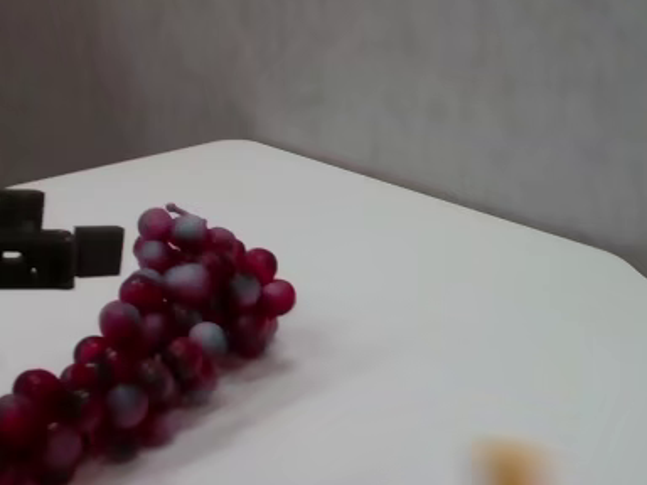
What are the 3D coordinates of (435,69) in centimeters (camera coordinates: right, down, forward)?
(8.4, -12.9, 75.9)

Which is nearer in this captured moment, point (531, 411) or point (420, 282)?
point (531, 411)

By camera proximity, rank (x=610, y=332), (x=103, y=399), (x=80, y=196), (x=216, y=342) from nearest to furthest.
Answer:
1. (x=103, y=399)
2. (x=216, y=342)
3. (x=610, y=332)
4. (x=80, y=196)

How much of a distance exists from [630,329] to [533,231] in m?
0.149

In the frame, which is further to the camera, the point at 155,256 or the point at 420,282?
the point at 420,282

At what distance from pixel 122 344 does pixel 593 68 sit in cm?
35.5

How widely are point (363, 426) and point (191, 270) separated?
11.9 cm

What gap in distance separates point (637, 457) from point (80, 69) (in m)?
0.831

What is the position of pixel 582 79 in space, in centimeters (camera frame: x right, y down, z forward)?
(16.9, -10.7, 66.3)

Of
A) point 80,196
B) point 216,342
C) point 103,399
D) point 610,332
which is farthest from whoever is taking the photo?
point 80,196

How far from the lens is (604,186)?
679mm

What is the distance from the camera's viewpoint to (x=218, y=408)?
51.9 cm

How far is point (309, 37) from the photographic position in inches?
33.71

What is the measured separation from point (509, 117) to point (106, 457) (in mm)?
380

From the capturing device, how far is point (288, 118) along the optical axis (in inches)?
35.56

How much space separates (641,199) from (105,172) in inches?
17.30

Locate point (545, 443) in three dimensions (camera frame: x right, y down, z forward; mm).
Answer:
(108, 98, 490)

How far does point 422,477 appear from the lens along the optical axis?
465mm

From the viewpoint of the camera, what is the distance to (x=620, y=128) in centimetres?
65.5

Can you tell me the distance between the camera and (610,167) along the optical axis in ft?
2.203

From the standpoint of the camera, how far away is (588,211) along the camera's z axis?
695 mm

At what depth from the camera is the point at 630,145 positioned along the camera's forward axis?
25.74 inches

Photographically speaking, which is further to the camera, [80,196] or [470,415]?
[80,196]
